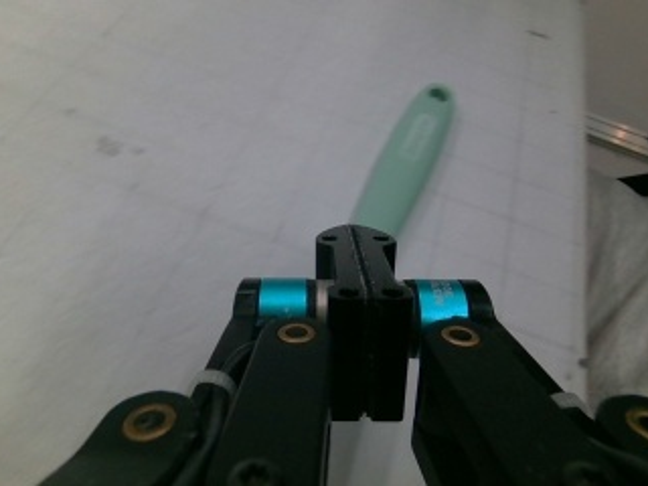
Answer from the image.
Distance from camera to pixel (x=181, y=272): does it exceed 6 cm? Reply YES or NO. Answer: YES
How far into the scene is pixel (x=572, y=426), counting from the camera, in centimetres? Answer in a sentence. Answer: Pixel (x=572, y=426) lies at roughly 5.3 cm from the camera.
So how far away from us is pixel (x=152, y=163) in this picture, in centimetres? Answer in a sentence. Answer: From the lens, pixel (x=152, y=163) is about 14.4 cm away.
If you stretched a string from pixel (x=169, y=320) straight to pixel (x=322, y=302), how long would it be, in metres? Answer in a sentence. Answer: The distance from pixel (x=169, y=320) to pixel (x=322, y=302) is 0.058 m.
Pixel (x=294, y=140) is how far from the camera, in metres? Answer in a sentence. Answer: Pixel (x=294, y=140) appears at a camera distance of 0.158 m.
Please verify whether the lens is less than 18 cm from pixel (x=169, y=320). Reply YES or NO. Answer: YES
